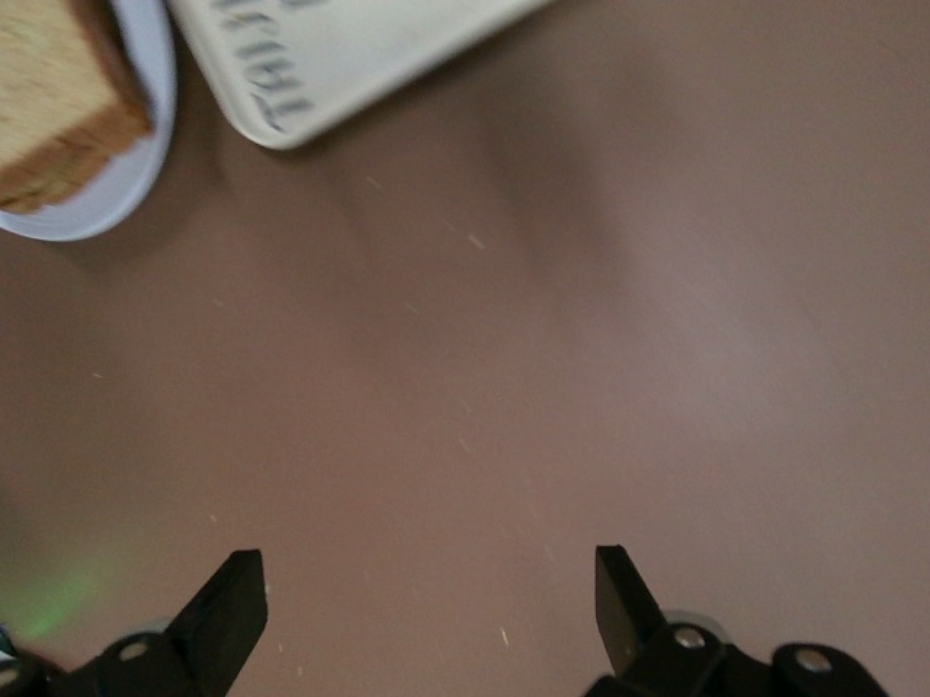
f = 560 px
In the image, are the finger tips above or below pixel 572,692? above
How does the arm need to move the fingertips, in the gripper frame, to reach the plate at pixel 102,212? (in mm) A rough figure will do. 223 left, 125 up and 213 forward
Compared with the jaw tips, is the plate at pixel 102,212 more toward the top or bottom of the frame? top
